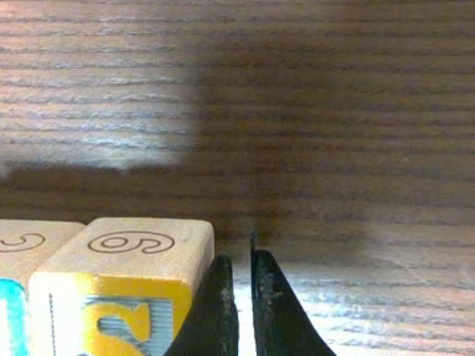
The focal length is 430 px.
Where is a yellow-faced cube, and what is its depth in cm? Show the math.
Position in the image: (111, 289)
Edges: (31, 297), (192, 297)
Apparent size = 192 - 31 = 161 px
Real size ≈ 2.9 cm
Depth = focal length · real size / apparent size = 430 · 2.9 / 161 = 7.7 cm
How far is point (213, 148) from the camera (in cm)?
10.1
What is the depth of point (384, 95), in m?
0.096
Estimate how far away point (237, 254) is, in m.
0.104
